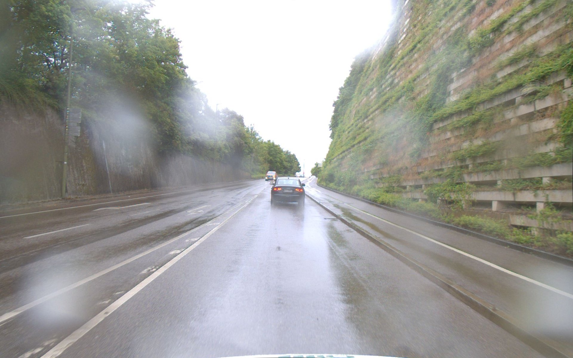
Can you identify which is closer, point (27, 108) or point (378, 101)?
point (27, 108)

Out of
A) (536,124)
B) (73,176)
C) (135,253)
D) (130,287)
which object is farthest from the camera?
(73,176)

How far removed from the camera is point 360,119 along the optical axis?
46853 millimetres

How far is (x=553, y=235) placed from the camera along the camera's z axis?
31.3 ft

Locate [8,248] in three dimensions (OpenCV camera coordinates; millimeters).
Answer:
(-5512, 1338, 9387)

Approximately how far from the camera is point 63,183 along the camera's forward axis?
69.5 feet

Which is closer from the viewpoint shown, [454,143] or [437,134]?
[454,143]

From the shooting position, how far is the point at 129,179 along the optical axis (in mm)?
28107

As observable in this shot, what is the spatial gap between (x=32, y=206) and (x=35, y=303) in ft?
44.8

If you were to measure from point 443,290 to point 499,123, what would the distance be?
10.0 m

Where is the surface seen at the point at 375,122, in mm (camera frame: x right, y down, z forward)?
(6512, -3946, 37334)

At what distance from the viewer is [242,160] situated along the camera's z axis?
225 feet

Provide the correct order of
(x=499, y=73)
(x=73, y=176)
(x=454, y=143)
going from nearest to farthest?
(x=499, y=73)
(x=454, y=143)
(x=73, y=176)

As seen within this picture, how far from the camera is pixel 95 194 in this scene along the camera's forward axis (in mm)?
23786

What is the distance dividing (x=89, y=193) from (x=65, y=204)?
3.32 meters

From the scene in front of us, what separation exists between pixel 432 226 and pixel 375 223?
171cm

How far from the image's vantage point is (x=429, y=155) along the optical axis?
70.8 ft

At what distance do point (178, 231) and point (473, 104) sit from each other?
1142 cm

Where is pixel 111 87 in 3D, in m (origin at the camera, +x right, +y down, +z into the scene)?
(-10.94, -5.14, 29.26)

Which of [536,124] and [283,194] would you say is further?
[283,194]

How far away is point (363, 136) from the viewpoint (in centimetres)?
3852

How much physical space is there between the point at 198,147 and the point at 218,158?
467cm

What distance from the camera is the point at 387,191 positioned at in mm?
25798
